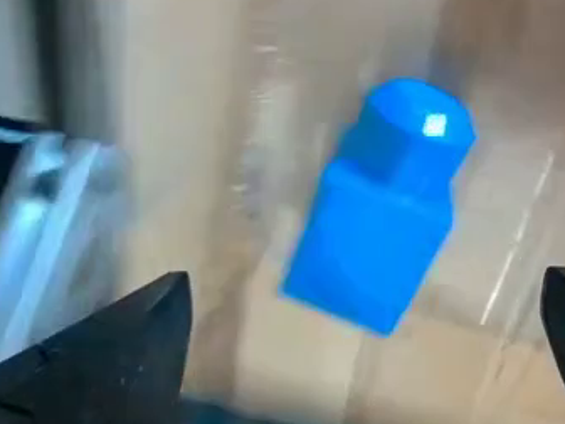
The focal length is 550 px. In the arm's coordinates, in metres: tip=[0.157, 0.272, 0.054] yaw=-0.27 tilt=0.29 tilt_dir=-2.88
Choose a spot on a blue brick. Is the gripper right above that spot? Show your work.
Blue brick: at (380, 227)
Spot straight below the gripper: (398, 242)
Gap right in the picture ≈ -0.004 m
Gap up in the picture ≈ 0.003 m
Picture right, in the arm's axes = (cos(yaw), sin(yaw)) = (cos(-0.27), sin(-0.27)) = (0.964, -0.267)
Picture up, in the arm's axes = (-sin(yaw), cos(yaw)) = (0.267, 0.964)
Move = gap right × picture right + gap up × picture up = -0.004 × (0.964, -0.267) + 0.003 × (0.267, 0.964) = (-0.003, 0.004) m
New position = tip + move = (0.157, 0.272) + (-0.003, 0.004) = (0.154, 0.276) m
Length of the move = √((-0.003)² + 0.004²) = 0.005 m
Lined up (within 0.02 m)? 0.005 < 0.02, so yes
